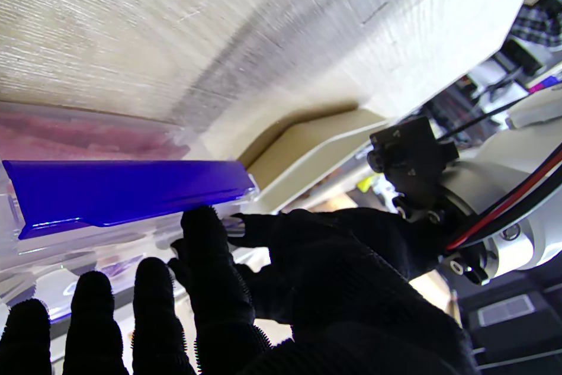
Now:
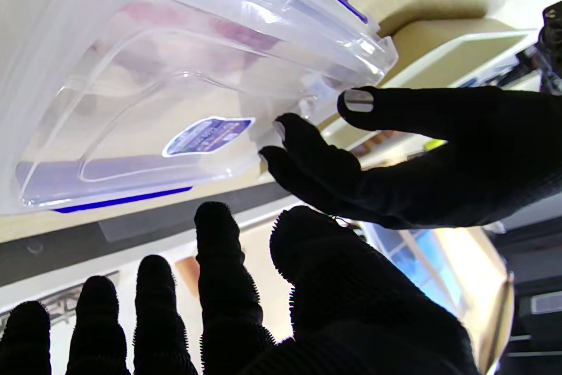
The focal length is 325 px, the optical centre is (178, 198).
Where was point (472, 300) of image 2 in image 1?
hidden
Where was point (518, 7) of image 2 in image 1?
[384, 96]
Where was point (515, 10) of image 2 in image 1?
[383, 99]
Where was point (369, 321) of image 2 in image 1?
on the gripper
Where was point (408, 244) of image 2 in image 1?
hidden
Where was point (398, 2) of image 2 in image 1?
[276, 116]
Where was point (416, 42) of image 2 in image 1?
[298, 142]
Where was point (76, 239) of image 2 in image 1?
hidden
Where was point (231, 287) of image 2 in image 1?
on the gripper
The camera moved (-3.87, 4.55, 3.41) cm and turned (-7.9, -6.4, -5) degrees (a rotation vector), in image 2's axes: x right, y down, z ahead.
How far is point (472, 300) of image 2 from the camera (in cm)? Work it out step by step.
Same point in image 1: hidden, so can't triangulate
Estimated depth ≈ 148.9 cm
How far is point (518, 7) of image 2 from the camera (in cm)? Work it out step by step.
Same point in image 1: (384, 96)
Lens distortion: too large to triangulate
Estimated depth ≈ 36.9 cm
